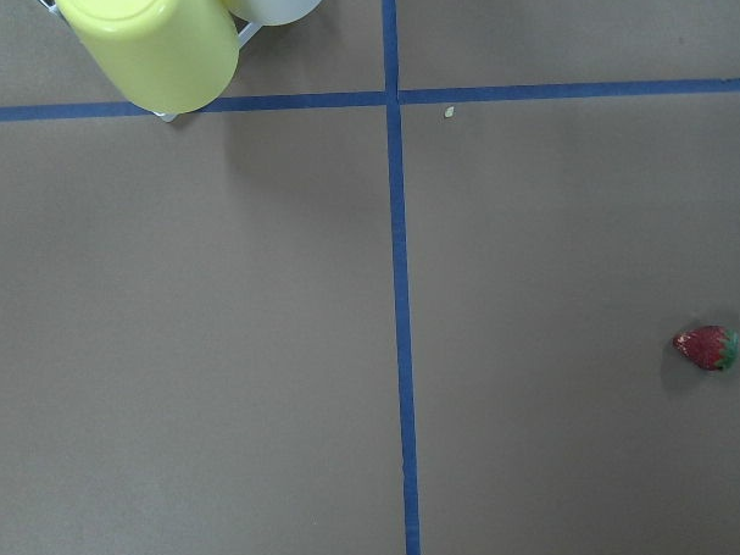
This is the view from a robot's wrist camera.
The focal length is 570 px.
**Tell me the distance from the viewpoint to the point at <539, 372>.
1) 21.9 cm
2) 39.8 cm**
2)

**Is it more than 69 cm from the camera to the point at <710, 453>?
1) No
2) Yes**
1)

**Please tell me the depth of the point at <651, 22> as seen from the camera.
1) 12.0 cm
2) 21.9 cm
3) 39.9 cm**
3)

